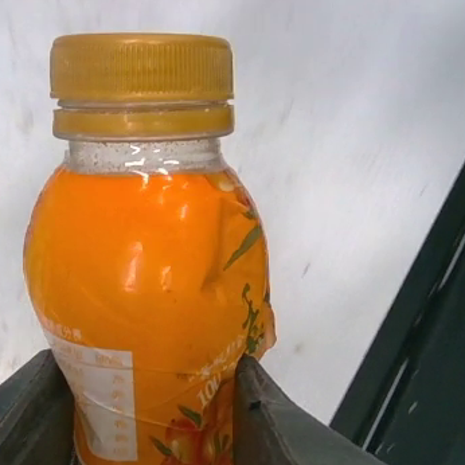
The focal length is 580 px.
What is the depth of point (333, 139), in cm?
37.8
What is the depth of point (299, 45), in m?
0.391
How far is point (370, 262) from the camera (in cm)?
36.2
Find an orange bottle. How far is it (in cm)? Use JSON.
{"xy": [148, 308], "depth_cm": 11.0}
